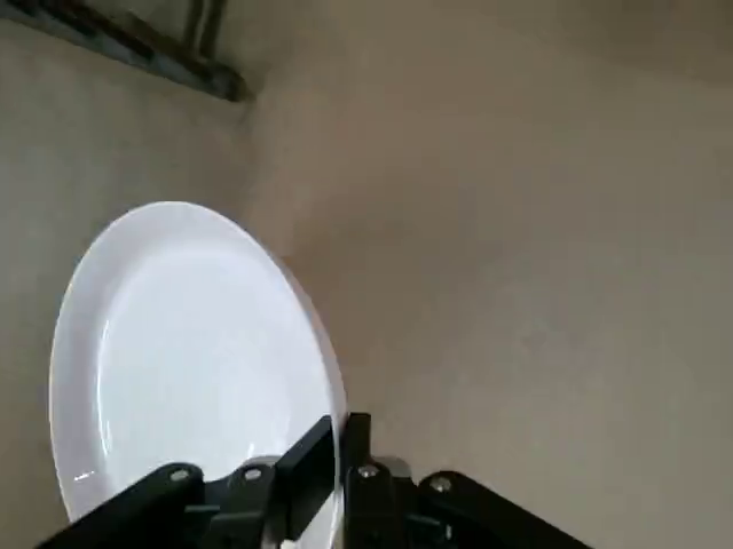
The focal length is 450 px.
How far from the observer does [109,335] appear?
0.217m

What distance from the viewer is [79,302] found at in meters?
0.207

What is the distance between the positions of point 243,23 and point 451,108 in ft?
0.506

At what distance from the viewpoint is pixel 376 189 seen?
12.65 inches

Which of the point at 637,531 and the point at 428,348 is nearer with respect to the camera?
the point at 428,348

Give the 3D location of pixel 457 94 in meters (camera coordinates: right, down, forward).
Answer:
(0.062, -0.127, 0.307)

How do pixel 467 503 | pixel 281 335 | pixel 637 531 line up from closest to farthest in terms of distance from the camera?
pixel 467 503 < pixel 281 335 < pixel 637 531

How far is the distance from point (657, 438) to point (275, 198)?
35.8cm

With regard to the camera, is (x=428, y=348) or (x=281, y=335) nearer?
(x=281, y=335)

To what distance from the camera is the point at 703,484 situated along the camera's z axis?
0.364 m

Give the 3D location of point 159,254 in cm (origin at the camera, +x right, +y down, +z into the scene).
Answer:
(-9.2, -1.0, 19.4)

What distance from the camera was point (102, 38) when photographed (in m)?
0.282

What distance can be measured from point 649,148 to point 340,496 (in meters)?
0.314

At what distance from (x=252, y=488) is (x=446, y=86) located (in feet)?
0.935

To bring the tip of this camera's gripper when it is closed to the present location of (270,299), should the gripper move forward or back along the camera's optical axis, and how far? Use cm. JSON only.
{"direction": "forward", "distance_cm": 2.3}

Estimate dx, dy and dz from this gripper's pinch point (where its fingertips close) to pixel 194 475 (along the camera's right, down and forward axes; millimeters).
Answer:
(-33, -7, -50)

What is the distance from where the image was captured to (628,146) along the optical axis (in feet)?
1.022

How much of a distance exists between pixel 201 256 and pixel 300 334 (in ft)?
0.178

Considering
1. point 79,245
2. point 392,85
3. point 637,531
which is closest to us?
point 392,85

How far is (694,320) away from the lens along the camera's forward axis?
1.102 ft

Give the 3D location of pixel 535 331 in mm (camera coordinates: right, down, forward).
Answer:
(129, 42, 340)

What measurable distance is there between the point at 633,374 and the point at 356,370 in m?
0.218

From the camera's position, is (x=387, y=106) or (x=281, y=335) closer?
(x=281, y=335)

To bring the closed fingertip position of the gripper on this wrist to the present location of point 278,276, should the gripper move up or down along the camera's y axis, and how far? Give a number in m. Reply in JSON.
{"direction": "up", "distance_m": 0.055}

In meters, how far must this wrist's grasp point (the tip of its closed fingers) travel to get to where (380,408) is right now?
0.208

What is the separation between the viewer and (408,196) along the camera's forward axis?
1.056ft

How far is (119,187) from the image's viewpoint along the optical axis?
0.325 metres
